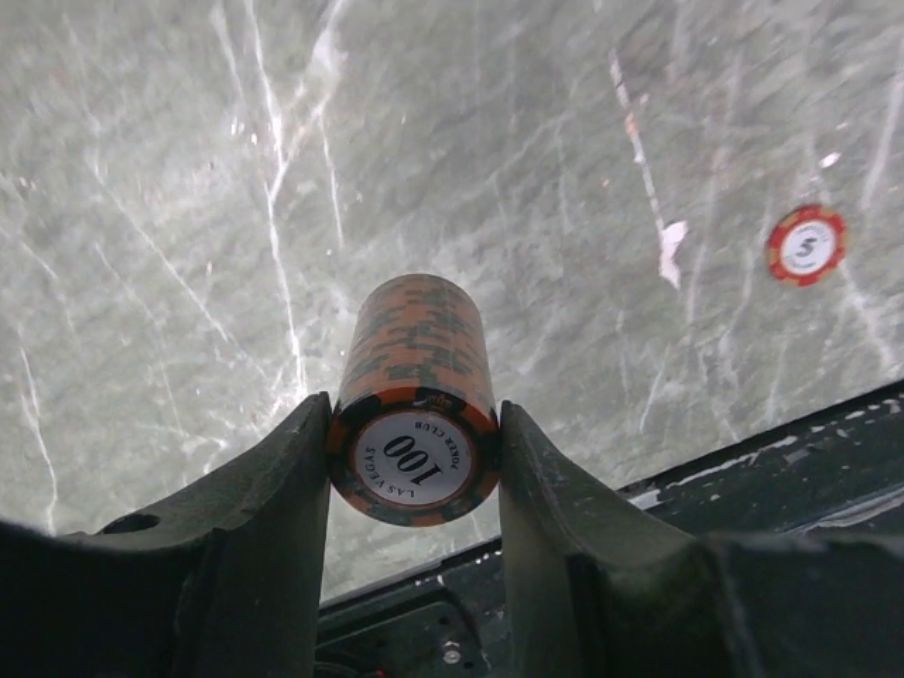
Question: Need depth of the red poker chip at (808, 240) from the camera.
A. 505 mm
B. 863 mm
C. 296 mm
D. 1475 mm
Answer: C

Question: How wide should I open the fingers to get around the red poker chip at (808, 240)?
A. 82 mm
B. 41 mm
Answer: B

